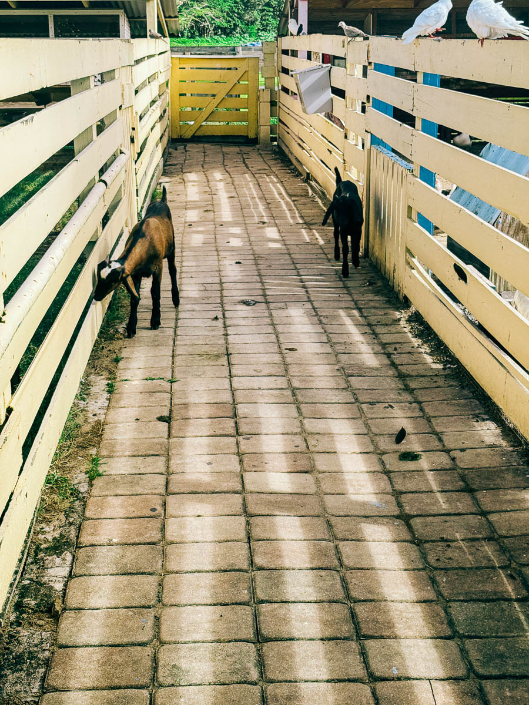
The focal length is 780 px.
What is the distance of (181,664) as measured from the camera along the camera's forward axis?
250 centimetres

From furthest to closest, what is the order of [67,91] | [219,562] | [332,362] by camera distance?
[67,91]
[332,362]
[219,562]

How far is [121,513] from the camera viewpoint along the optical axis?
3354 mm

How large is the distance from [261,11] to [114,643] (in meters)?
44.1

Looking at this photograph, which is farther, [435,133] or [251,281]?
[251,281]

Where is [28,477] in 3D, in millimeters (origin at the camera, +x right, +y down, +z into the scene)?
(-922, 490, 3043)

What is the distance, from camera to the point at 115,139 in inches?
244

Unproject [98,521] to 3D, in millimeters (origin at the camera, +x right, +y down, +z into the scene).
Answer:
(-702, 714, 3293)

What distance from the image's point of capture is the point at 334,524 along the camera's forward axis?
3262 mm

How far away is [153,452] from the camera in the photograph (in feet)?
12.7

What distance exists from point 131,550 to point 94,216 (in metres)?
2.51

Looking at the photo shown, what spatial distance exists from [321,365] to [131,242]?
1540mm

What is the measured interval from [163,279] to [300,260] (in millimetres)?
1355

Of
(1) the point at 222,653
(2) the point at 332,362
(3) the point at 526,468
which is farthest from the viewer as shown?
(2) the point at 332,362

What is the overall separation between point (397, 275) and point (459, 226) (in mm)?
1689

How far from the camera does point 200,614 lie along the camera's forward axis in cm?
272

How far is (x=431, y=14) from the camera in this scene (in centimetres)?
557

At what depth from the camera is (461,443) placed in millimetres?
3924

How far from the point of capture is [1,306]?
2.68 metres

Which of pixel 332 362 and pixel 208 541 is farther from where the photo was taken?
pixel 332 362

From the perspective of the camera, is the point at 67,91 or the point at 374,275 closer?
the point at 374,275

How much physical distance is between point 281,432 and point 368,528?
3.17 ft

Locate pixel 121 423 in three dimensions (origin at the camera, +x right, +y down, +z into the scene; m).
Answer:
(-0.77, 0.38, 4.19)
